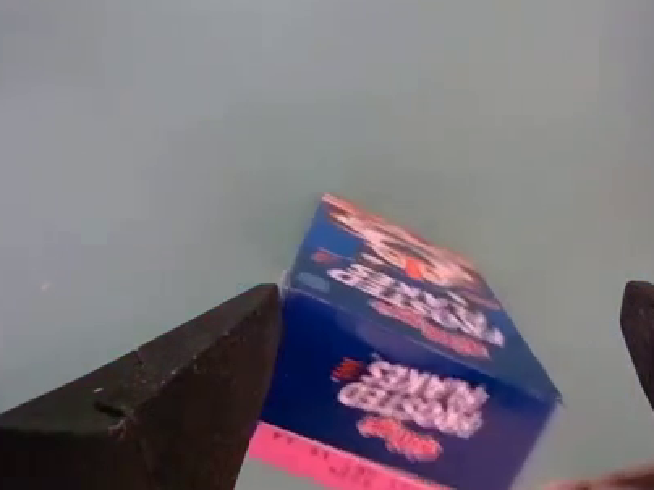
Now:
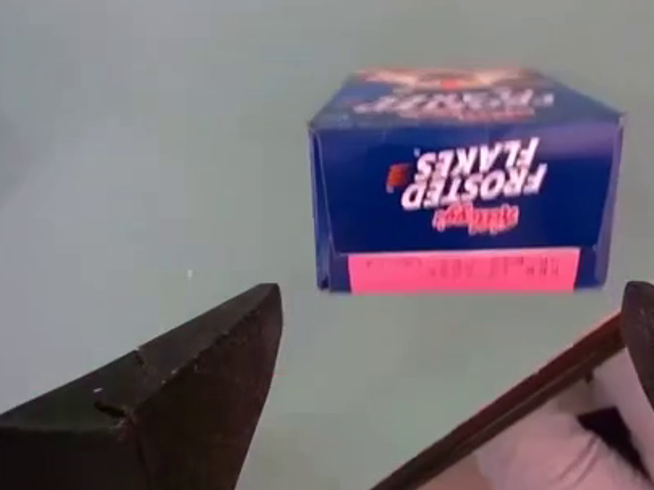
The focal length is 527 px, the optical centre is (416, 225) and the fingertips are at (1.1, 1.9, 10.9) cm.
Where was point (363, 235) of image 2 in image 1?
[290, 410]
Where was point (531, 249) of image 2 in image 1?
[431, 485]
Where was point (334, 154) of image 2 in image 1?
[302, 324]
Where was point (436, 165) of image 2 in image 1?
[386, 375]
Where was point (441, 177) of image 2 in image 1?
[385, 386]
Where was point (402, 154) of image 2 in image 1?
[361, 351]
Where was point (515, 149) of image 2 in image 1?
[461, 389]
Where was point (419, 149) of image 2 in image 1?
[378, 354]
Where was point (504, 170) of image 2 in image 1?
[443, 404]
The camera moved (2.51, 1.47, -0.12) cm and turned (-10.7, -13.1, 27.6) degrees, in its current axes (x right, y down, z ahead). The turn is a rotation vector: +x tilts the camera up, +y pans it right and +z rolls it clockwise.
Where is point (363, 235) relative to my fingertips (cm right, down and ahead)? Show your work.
In image 1: (290, 410)
Lens distortion: small
Corrected for the turn = (290, 410) rotated by (10.7, 13.1, -27.6) degrees = (483, 314)
Parallax in x = 483 − 363 = 120 px
Pixels from centre = 483 − 416 = 67 px
Depth = (focal length × move right − pixels from centre × move ahead) ÷ parallax = (527 × 2.51 − 67 × (-0.12)) ÷ 120 = (1322.77 − (-8.04)) ÷ 120 = 1330.81 ÷ 120 = 11.1 cm
Right of the camera = (x − centre x) × depth ÷ focal length = (363 − 416) × 11.1 ÷ 527 = -1.1 cm
Down from the camera = (y − centre y) × depth ÷ focal length = (235 − 225) × 11.1 ÷ 527 = 0.2 cm
From the fingertips = (right, down, depth) − fingertips = (-1.1, 0.2, 11.1) − (1.1, 1.9, 10.9) = (-2.2, -1.7, 0.2) cm
Between the fingers? maybe
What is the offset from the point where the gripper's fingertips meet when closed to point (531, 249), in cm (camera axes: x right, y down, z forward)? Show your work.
In image 1: (431, 485)
Lens distortion: small
Corrected for the turn = (431, 485) rotated by (10.7, 13.1, -27.6) degrees = (642, 322)
Parallax in x = 642 − 531 = 111 px
Pixels from centre = 642 − 416 = 226 px
Depth = (focal length × move right − pixels from centre × move ahead) ÷ parallax = (527 × 2.51 − 226 × (-0.12)) ÷ 111 = (1322.77 − (-27.12)) ÷ 111 = 1349.89 ÷ 111 = 12.2 cm
Right of the camera = (x − centre x) × depth ÷ focal length = (531 − 416) × 12.2 ÷ 527 = 2.7 cm
Down from the camera = (y − centre y) × depth ÷ focal length = (249 − 225) × 12.2 ÷ 527 = 0.6 cm
From the fingertips = (right, down, depth) − fingertips = (2.7, 0.6, 12.2) − (1.1, 1.9, 10.9) = (1.6, -1.3, 1.3) cm
Between the fingers? no
